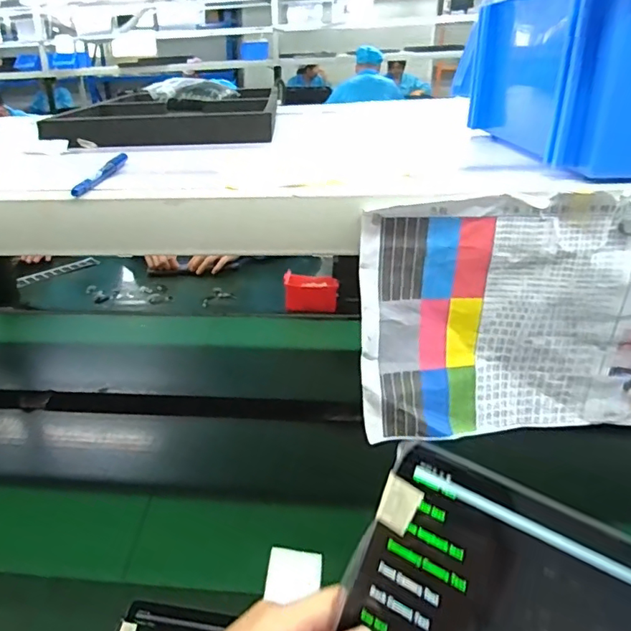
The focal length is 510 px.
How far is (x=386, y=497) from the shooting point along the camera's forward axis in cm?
31.5

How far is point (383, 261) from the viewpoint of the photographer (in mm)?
415

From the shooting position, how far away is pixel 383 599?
307 millimetres

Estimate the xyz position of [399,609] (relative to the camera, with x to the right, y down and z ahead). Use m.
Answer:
(0.041, 0.153, 0.305)

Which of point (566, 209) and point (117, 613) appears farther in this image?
point (117, 613)

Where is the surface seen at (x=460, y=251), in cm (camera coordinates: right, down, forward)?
(10.7, -5.2, 41.3)

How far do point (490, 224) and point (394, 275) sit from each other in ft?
0.258

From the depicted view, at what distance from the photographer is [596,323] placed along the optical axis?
44.8cm

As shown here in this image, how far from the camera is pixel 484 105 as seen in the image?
573mm

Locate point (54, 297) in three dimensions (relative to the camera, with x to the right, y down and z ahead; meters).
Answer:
(-0.664, -0.048, 1.224)

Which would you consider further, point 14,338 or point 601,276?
point 14,338

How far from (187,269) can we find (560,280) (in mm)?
1075

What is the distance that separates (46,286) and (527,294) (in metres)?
1.199

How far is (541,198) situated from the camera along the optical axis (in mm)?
388

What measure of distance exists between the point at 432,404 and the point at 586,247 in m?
0.167

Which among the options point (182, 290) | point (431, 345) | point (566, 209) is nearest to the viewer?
point (566, 209)

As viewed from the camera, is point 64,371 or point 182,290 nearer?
point 64,371

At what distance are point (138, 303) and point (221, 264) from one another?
255 mm

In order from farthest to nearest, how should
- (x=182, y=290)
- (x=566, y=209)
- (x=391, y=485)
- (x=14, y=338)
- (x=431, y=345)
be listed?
(x=182, y=290), (x=14, y=338), (x=431, y=345), (x=566, y=209), (x=391, y=485)

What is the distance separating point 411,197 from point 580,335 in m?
0.180

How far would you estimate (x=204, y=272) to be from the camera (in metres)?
1.342

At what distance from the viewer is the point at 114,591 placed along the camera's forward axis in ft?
1.781

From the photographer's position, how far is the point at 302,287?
1.160 metres
